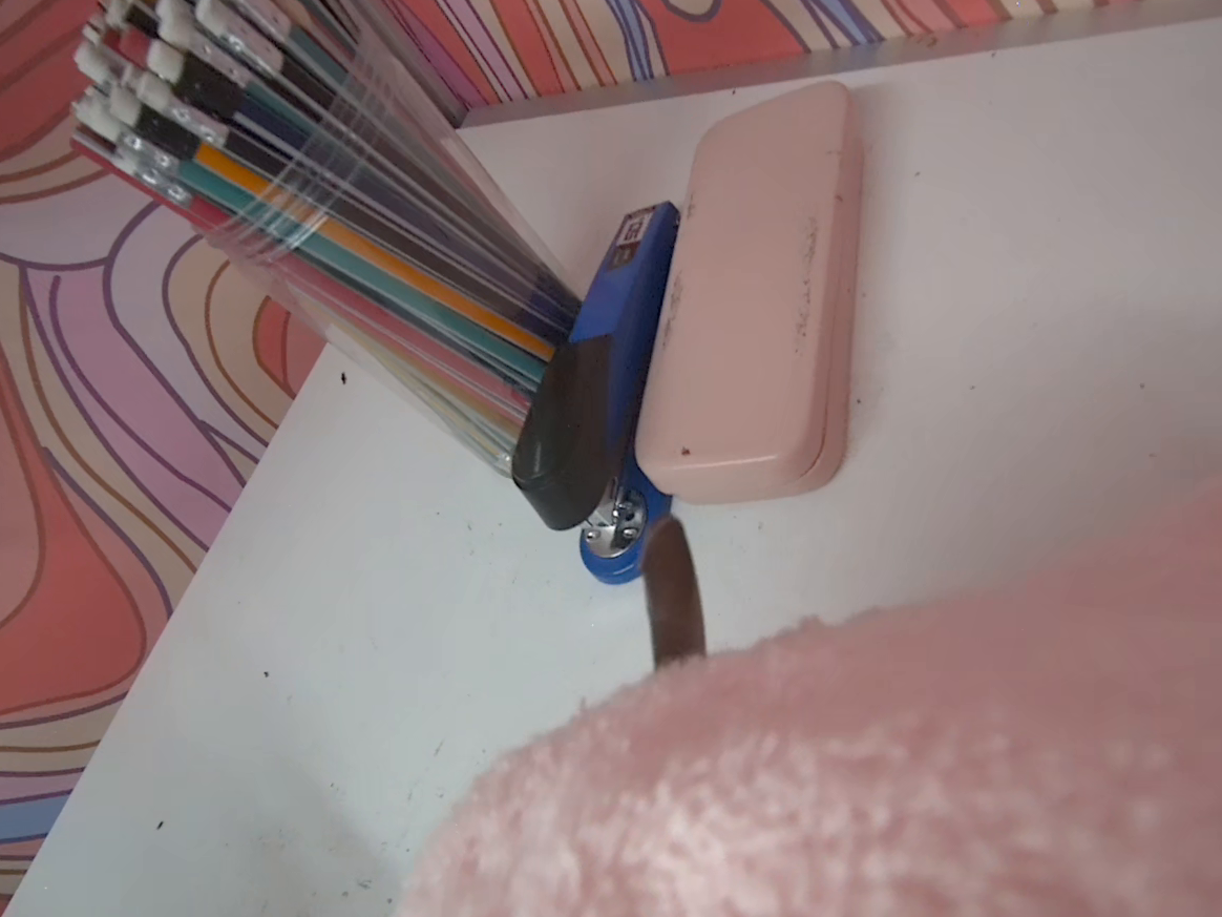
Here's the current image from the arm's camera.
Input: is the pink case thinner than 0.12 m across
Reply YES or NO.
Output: YES
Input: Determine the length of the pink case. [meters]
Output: It measures roughly 0.163 m.
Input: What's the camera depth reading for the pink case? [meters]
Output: The pink case sits about 0.252 m away.
